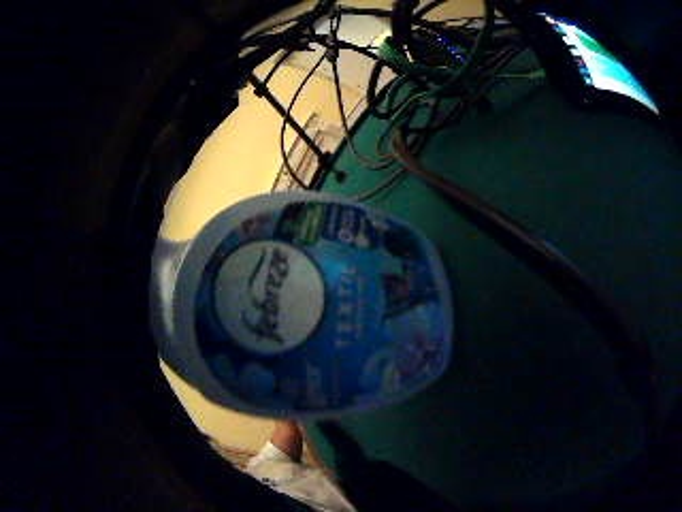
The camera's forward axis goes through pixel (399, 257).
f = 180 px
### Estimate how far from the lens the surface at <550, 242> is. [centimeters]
About 6.5 cm

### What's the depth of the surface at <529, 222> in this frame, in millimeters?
About 77 mm

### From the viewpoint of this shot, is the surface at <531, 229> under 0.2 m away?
Yes

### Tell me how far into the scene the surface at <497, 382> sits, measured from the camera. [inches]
About 2.7 in

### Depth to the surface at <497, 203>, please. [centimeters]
About 9.5 cm

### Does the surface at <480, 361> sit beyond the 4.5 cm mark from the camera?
Yes

